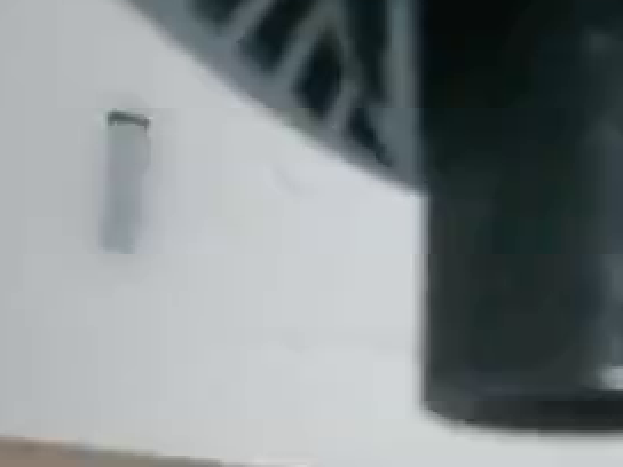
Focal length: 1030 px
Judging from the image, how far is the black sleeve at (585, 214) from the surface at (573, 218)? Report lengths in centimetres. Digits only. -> 0.1
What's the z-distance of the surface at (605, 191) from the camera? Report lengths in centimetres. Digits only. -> 8.0
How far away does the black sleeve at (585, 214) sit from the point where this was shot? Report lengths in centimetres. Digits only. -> 8.0
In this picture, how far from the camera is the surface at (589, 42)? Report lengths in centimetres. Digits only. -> 8.1
